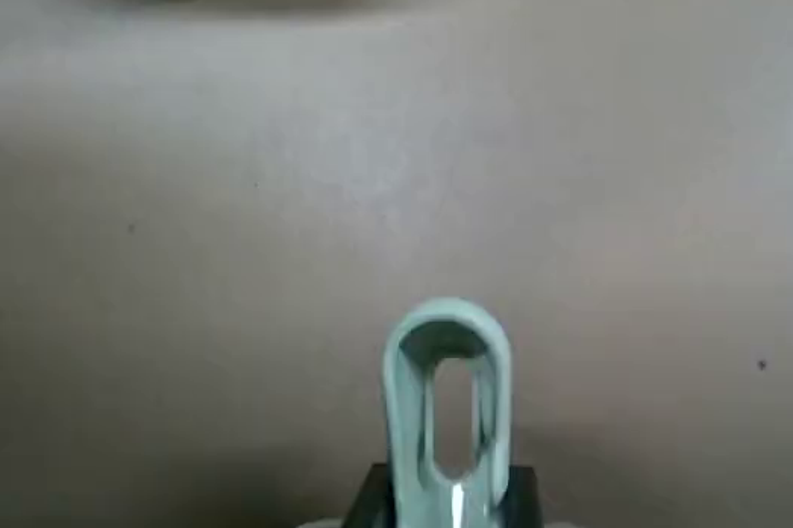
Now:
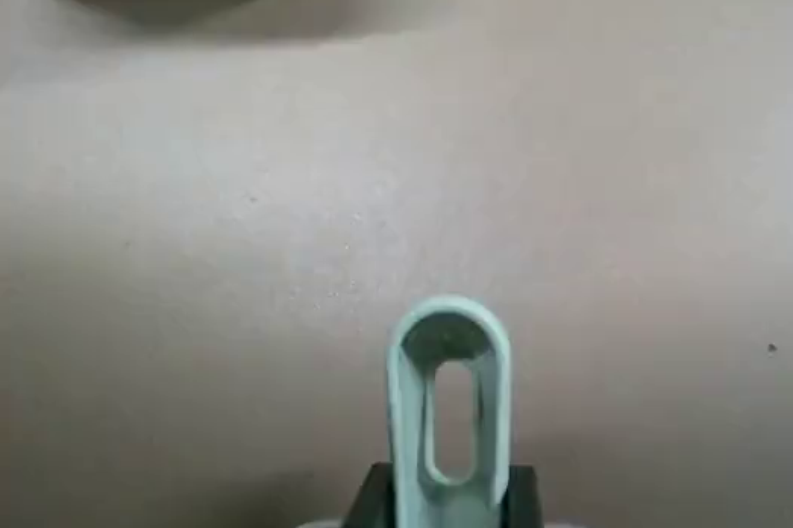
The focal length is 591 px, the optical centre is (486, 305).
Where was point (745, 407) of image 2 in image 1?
[736, 412]
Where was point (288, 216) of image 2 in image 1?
[291, 198]
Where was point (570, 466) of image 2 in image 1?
[559, 461]
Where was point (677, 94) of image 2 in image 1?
[693, 85]
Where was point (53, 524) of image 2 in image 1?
[67, 489]
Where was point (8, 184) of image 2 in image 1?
[16, 154]
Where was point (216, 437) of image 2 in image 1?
[218, 415]
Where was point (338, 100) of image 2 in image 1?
[344, 79]
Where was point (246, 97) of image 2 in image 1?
[250, 72]
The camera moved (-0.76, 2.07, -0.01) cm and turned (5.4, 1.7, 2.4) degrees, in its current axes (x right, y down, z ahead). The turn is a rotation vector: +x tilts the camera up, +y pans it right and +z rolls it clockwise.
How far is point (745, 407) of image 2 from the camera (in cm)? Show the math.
In image 1: (736, 412)
Lens distortion: small
Corrected for the turn = (736, 412) rotated by (-5.4, -1.7, -2.4) degrees = (726, 459)
Shift in y = 459 - 407 = 52 px
Pixels from centre = 459 - 305 = 154 px
Depth = (focal length * move down - pixels from centre * move ahead) / shift = (591 * 2.07 - 154 * (-0.01)) / 52 = (1223.37 - (-1.54)) / 52 = 1224.91 / 52 = 23.6 cm
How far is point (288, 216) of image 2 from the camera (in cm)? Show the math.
In image 1: (291, 198)
Lens distortion: small
Corrected for the turn = (291, 198) rotated by (-5.4, -1.7, -2.4) degrees = (271, 262)
Shift in y = 262 - 216 = 46 px
Pixels from centre = 262 - 305 = -43 px
Depth = (focal length * move down - pixels from centre * move ahead) / shift = (591 * 2.07 - (-43) * (-0.01)) / 46 = (1223.37 - 0.43) / 46 = 1222.94 / 46 = 26.6 cm
